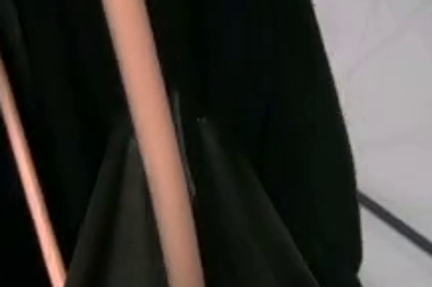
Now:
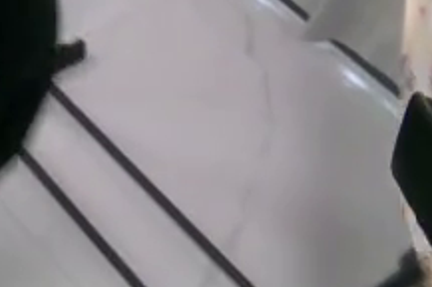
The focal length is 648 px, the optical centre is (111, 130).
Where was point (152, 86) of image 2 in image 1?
[405, 131]
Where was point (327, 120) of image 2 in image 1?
out of view
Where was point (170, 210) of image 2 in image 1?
out of view
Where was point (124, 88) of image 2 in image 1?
[375, 139]
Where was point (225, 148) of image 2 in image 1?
out of view
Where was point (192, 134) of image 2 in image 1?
out of view
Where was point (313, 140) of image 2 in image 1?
out of view
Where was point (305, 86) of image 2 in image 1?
out of view
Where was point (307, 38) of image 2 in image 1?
out of view
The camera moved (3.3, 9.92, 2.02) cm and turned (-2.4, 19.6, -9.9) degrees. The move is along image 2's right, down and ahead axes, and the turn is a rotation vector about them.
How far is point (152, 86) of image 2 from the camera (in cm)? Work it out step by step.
Match in image 1: (405, 131)
Lens distortion: small
With the camera's turn undone = (405, 131) rotated by (2.4, -19.6, 9.9) degrees = (165, 133)
Disparity in y = 133 - 86 = 47 px
Pixels from centre = 133 - 130 = 3 px
Depth = (focal length * move down - pixels from centre * move ahead) / disparity = (648 * 9.92 - 3 * 2.02) / 47 = (6428.16 - 6.06) / 47 = 6422.1 / 47 = 136.6 cm
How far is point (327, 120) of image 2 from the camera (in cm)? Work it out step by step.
Match in image 1: out of view, so can't triangulate
Depth ~ 144.2 cm
